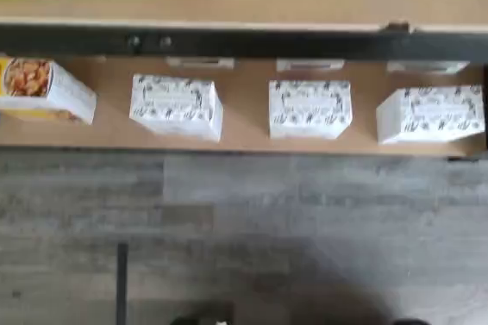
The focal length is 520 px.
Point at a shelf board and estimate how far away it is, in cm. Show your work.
Location: (241, 87)
Opposite edges: (230, 150), (232, 70)
Size in pixels = √((232 − 230)² + (150 − 70)²) = 80 px
Actual size ≈ 15.1 cm
Depth = focal length × actual size / size in pixels = 520 × 15.1 / 80 = 98.2 cm
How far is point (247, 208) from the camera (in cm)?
99.6
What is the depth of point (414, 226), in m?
0.981
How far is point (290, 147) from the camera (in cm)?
94.5
